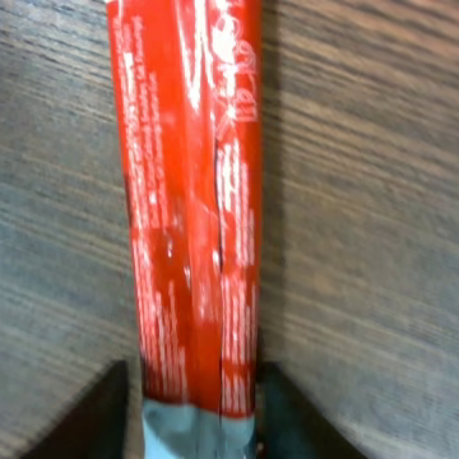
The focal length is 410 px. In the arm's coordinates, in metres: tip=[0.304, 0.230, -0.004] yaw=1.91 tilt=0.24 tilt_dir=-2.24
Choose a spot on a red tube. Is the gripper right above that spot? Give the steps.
Red tube: at (184, 42)
Where the gripper would land: (195, 380)
Error right in the picture ≈ -0.002 m
Error up in the picture ≈ 0.072 m
Picture right, in the arm's axes = (cos(yaw), sin(yaw)) = (cos(1.91), sin(1.91)) = (-0.333, 0.943)
Picture up, in the arm's axes = (-sin(yaw), cos(yaw)) = (-0.943, -0.333)
Move = error right × picture right + error up × picture up = -0.002 × (-0.333, 0.943) + 0.072 × (-0.943, -0.333) = (-0.067, -0.026) m
New position = tip + move = (0.304, 0.230) + (-0.067, -0.026) = (0.237, 0.204) m
Length of the move = √((-0.067)² + (-0.026)²) = 0.072 m
Lined up (within 0.02 m)? 0.072 ≥ 0.02, so no
